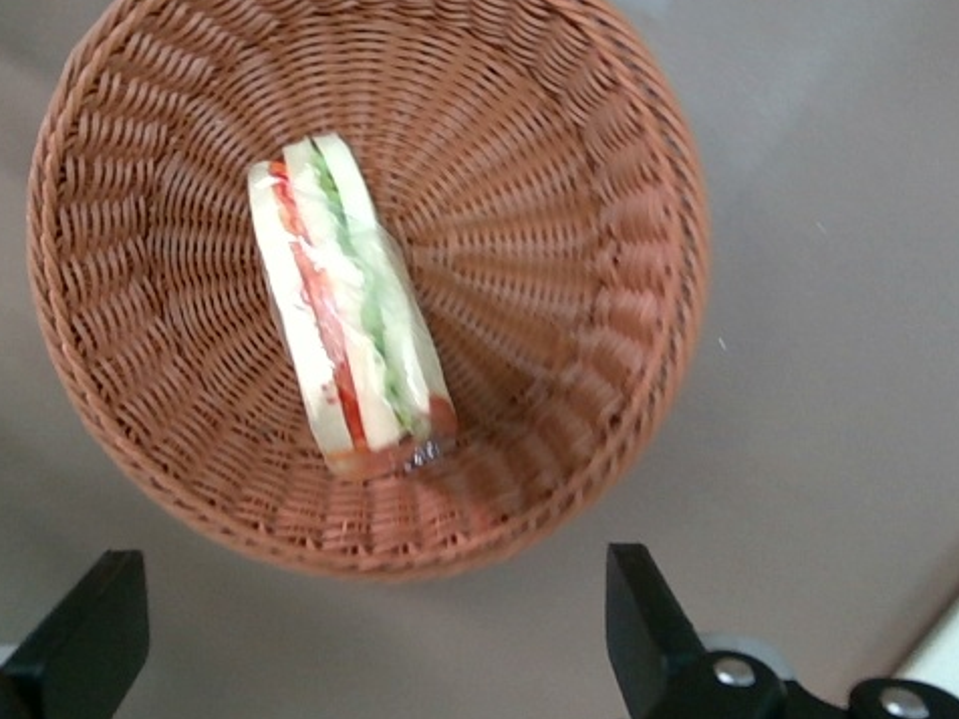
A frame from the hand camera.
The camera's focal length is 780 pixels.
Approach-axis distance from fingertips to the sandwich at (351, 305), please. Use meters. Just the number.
0.144
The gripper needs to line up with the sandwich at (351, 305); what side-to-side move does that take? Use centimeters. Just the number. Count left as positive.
1.7
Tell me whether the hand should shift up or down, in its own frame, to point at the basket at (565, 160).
up
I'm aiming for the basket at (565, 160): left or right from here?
right
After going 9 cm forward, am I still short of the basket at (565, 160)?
yes
